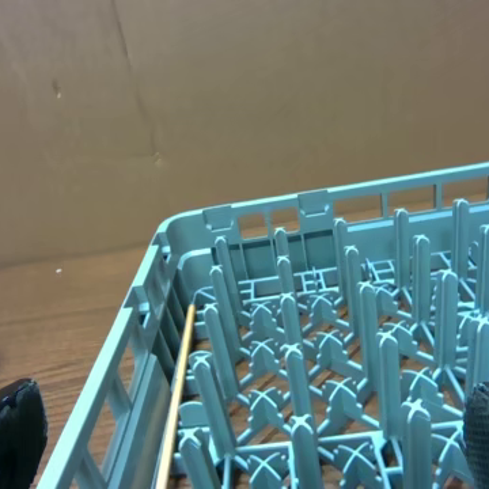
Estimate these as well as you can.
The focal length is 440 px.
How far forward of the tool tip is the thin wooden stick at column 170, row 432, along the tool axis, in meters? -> It's 0.143 meters.
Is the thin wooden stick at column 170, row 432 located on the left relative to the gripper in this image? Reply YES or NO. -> YES.
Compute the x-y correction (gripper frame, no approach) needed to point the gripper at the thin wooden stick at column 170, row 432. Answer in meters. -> It's 0.056 meters left and 0.167 meters down in the gripper's frame.
